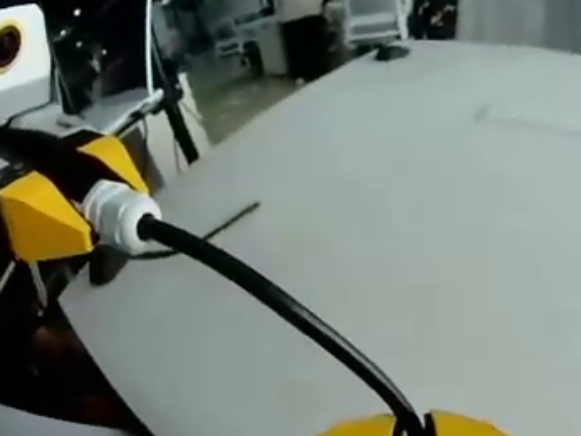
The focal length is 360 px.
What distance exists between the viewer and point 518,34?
2.696 feet

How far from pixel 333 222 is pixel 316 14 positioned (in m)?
3.351

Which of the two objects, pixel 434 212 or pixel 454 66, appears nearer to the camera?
pixel 434 212

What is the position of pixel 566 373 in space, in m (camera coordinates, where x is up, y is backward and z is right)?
(-0.107, -0.170, 0.180)

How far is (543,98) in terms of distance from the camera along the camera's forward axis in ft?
1.655

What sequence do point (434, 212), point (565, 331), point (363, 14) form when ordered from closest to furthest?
1. point (565, 331)
2. point (434, 212)
3. point (363, 14)

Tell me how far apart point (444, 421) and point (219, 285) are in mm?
305

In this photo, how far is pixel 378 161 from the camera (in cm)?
45.9

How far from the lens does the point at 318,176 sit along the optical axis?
0.472 metres

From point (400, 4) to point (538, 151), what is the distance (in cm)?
259.9

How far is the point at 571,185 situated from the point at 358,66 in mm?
721

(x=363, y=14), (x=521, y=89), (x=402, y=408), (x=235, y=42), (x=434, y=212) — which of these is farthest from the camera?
(x=235, y=42)

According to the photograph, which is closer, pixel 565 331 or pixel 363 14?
pixel 565 331

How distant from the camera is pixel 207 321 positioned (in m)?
0.331

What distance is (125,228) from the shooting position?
104 mm

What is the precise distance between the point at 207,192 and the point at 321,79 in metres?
0.498

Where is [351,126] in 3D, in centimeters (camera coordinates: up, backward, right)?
(15.3, -57.6, 9.7)

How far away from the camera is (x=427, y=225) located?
0.334m

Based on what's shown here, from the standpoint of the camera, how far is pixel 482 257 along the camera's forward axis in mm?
279

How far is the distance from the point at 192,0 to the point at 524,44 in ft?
16.071

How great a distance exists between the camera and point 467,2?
879mm

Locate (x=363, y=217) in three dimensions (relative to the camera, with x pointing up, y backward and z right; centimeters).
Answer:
(0.1, -37.5, 7.8)

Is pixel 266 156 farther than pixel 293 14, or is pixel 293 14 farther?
pixel 293 14
